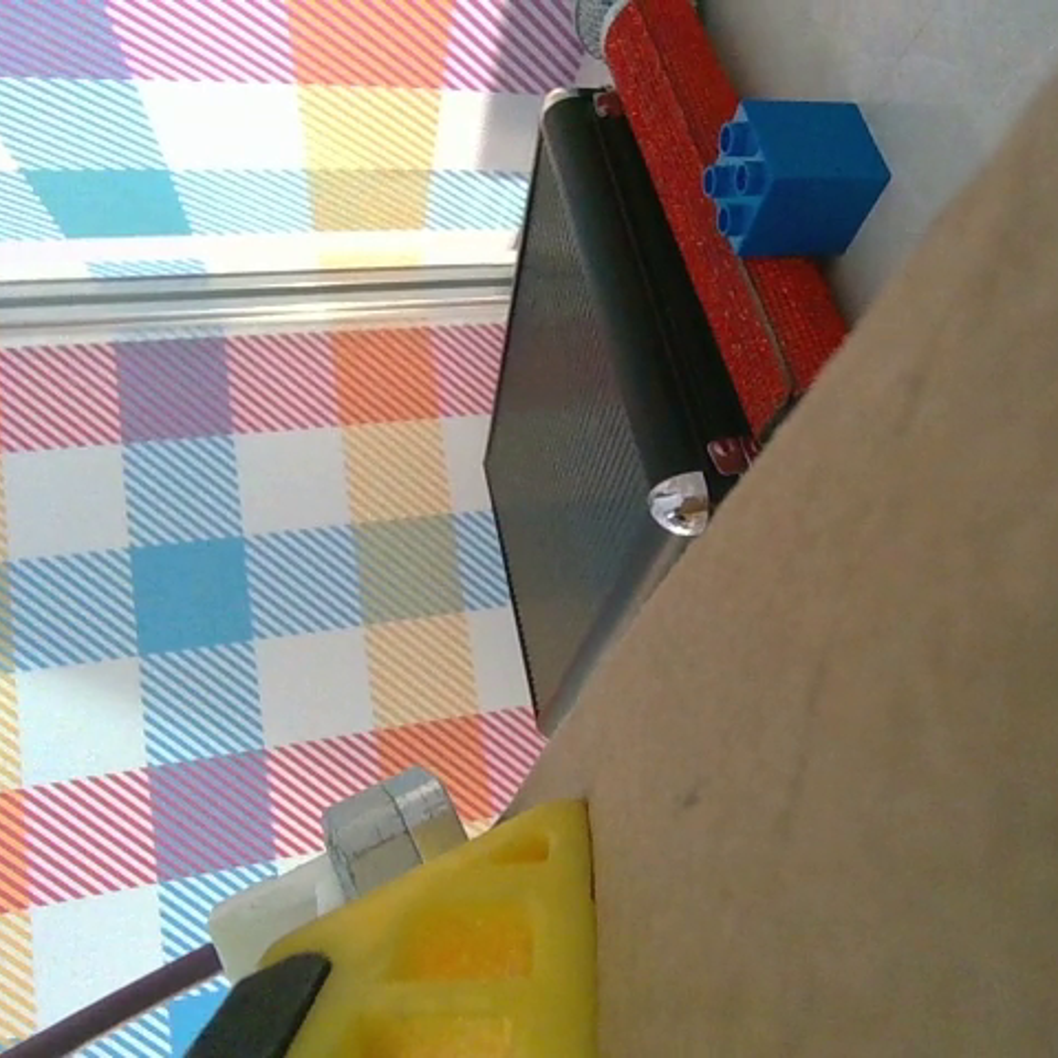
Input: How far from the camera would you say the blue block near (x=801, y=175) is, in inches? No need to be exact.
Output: 10 inches
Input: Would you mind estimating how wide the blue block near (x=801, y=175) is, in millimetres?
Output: 54 millimetres
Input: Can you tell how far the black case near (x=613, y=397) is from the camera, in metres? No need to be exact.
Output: 0.30 metres
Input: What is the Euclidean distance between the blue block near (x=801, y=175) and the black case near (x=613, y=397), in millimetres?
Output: 96 millimetres
